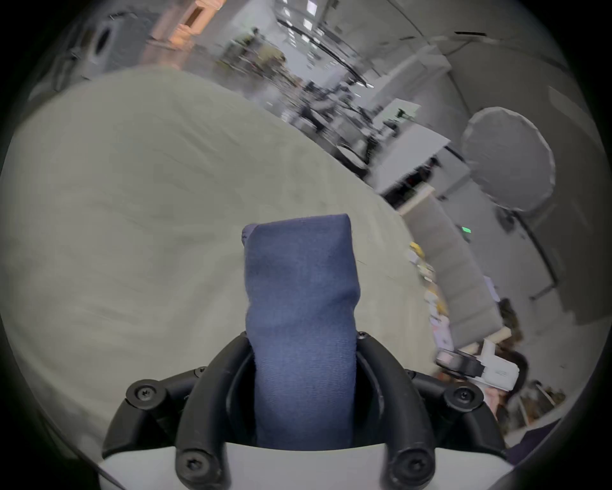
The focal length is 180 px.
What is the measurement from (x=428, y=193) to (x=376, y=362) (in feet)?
5.146

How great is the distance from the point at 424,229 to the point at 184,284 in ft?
4.702

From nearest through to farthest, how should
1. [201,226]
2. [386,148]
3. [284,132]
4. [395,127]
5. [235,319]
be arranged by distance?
[235,319] → [201,226] → [284,132] → [395,127] → [386,148]

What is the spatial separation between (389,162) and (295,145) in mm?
3143

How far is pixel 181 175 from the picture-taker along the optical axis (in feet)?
0.841

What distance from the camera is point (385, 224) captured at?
915 mm

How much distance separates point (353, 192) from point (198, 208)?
0.716 meters

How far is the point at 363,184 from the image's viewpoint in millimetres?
1079

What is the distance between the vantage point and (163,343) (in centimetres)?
13.6

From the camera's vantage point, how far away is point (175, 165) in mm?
255

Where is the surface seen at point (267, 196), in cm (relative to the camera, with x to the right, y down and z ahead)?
(-8.3, -10.7, 38.0)

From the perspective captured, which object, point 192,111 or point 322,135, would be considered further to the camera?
point 322,135

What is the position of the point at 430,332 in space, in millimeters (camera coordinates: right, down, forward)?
(549, 382, 622)

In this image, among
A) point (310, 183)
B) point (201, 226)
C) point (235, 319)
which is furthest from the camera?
point (310, 183)

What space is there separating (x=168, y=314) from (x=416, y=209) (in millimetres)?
1574

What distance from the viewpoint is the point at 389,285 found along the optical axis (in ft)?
1.818

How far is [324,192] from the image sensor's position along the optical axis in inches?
23.45

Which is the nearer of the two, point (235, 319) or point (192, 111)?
point (235, 319)

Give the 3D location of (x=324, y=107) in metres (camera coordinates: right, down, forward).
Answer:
(0.389, -2.926, 3.121)

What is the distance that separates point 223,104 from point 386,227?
0.947 m

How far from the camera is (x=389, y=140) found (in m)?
3.332

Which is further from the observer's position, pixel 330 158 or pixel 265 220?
pixel 330 158

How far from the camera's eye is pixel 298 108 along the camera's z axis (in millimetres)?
3526
